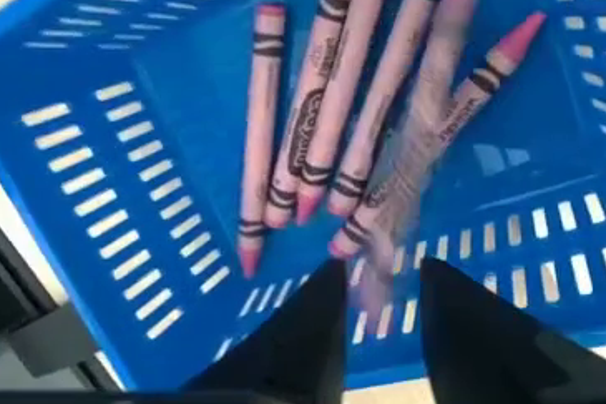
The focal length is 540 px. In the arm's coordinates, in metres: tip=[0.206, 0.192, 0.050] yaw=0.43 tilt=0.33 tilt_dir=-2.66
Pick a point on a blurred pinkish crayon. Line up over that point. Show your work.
Blurred pinkish crayon: at (427, 132)
Spot straight below the gripper: (436, 182)
Error right in the picture ≈ -0.003 m
Error up in the picture ≈ 0.016 m
Picture right, in the arm's axes = (cos(yaw), sin(yaw)) = (cos(0.43), sin(0.43)) = (0.909, 0.417)
Picture up, in the arm's axes = (-sin(yaw), cos(yaw)) = (-0.417, 0.909)
Move = error right × picture right + error up × picture up = -0.003 × (0.909, 0.417) + 0.016 × (-0.417, 0.909) = (-0.009, 0.013) m
New position = tip + move = (0.206, 0.192) + (-0.009, 0.013) = (0.197, 0.205) m
Length of the move = √((-0.009)² + 0.013²) = 0.016 m
Lined up before the move (within 0.02 m)? 0.016 < 0.02, so yes
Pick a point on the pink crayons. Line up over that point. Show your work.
Pink crayons: at (326, 98)
Spot straight below the gripper: (436, 182)
Error right in the picture ≈ -0.031 m
Error up in the picture ≈ 0.023 m
Picture right, in the arm's axes = (cos(yaw), sin(yaw)) = (cos(0.43), sin(0.43)) = (0.909, 0.417)
Picture up, in the arm's axes = (-sin(yaw), cos(yaw)) = (-0.417, 0.909)
Move = error right × picture right + error up × picture up = -0.031 × (0.909, 0.417) + 0.023 × (-0.417, 0.909) = (-0.038, 0.008) m
New position = tip + move = (0.206, 0.192) + (-0.038, 0.008) = (0.168, 0.200) m
Length of the move = √((-0.038)² + 0.008²) = 0.039 m
Lined up before the move (within 0.02 m)? 0.039 ≥ 0.02, so no
